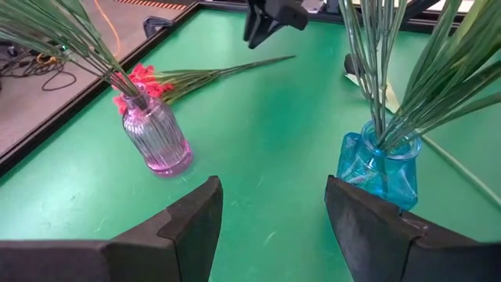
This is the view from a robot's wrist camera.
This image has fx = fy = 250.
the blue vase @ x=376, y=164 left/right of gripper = right
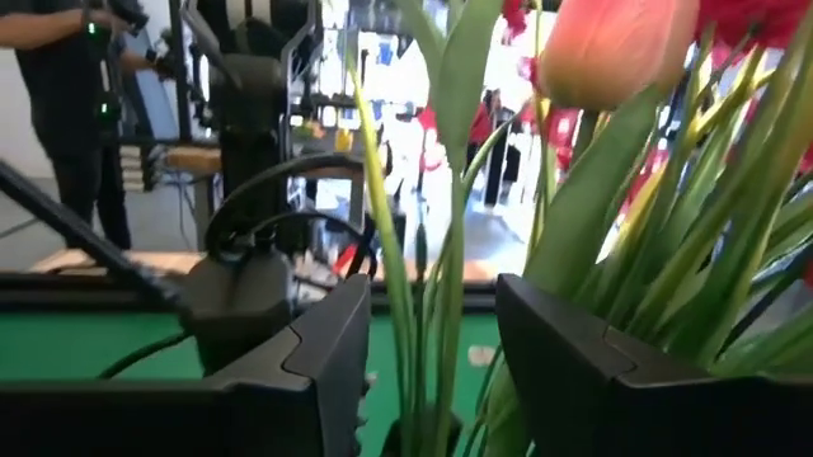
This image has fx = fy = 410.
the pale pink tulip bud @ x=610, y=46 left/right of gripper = right
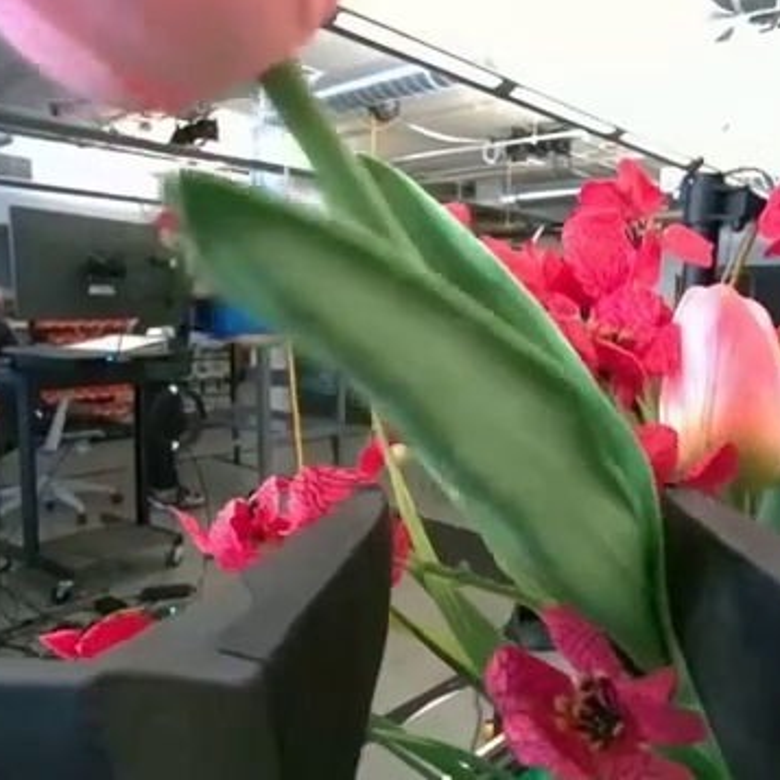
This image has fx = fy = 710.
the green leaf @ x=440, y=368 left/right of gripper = left
